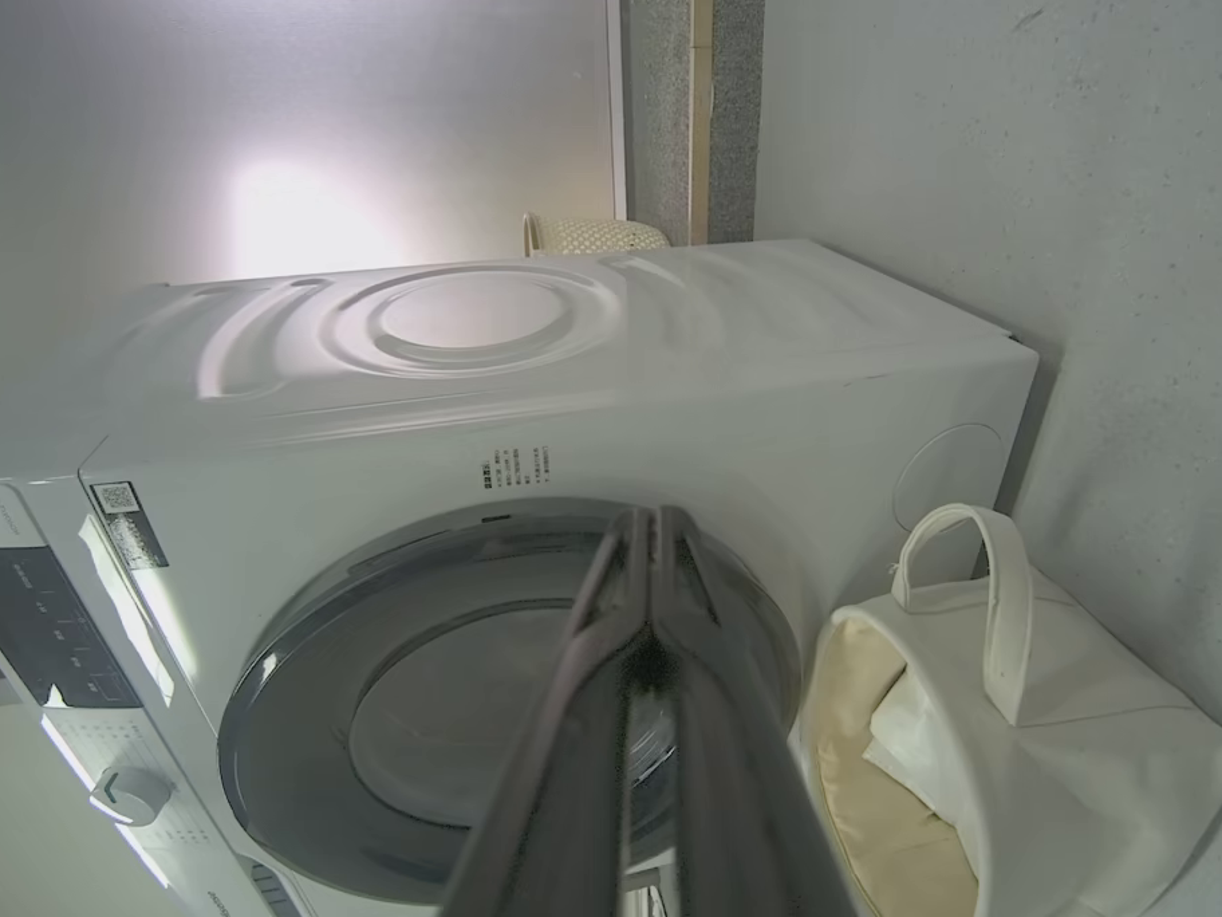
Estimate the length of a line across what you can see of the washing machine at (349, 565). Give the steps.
True span ≈ 84.5 cm
Edges: (35, 729), (898, 281)
Apparent span = √((898 − 35)² + (729 − 281)²) = 972 px
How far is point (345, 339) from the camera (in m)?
0.517
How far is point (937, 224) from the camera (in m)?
0.678
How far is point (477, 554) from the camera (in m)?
0.442
